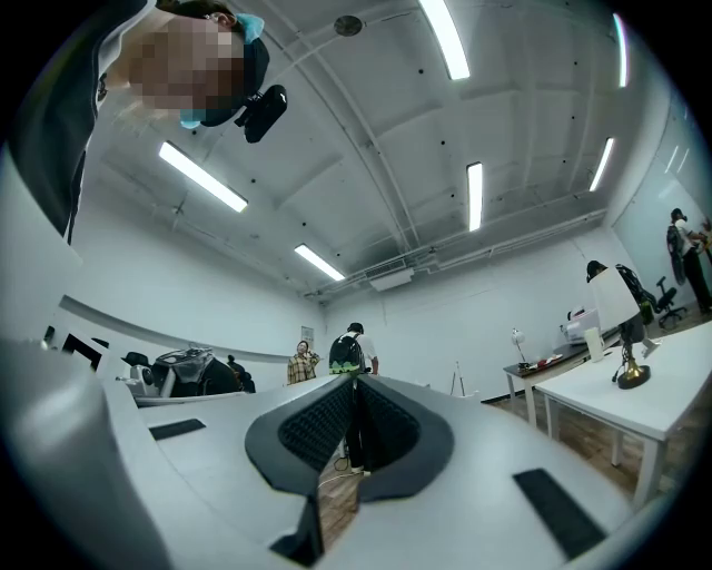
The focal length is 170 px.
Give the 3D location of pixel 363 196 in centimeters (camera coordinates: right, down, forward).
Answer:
(11.1, -148.2, 247.6)

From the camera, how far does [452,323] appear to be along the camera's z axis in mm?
3164

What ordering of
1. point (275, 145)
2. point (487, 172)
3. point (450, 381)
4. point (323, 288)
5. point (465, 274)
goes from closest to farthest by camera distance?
point (275, 145) → point (487, 172) → point (450, 381) → point (465, 274) → point (323, 288)

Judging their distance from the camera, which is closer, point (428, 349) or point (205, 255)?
point (205, 255)

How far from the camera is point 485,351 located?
265.9 centimetres

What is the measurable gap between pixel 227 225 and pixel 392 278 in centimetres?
329.7

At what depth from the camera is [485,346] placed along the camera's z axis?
2.685 metres

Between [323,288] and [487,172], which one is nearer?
[487,172]

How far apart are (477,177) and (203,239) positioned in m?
4.123

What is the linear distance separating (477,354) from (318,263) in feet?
11.275

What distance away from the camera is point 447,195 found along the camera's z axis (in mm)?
2630

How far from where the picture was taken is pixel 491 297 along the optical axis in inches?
114.40

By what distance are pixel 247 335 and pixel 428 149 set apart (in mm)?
4175

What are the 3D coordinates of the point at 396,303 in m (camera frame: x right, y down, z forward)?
(0.959, 0.339, 3.910)

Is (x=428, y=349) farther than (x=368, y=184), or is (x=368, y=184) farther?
(x=428, y=349)

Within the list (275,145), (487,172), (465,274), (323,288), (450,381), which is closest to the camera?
(275,145)

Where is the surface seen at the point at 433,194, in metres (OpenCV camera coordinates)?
(1.379, -1.700, 2.613)

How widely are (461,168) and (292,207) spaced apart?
2863 mm

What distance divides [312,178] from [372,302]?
3.050 m

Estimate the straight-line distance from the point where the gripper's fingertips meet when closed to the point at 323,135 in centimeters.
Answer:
251.0

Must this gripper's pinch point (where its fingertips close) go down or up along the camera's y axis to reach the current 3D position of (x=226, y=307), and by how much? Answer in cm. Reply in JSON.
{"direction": "down", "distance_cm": 26.0}

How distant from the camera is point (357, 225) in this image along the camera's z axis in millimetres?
2983

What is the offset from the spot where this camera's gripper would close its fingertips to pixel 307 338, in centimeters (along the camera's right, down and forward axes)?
(-115.7, 114.1, 373.4)

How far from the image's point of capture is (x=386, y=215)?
9.291 feet

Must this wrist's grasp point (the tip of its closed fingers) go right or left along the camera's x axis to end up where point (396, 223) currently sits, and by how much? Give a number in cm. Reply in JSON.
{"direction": "right", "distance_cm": 72.6}

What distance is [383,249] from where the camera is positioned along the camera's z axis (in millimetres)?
3660

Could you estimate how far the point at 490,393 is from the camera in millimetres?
2337
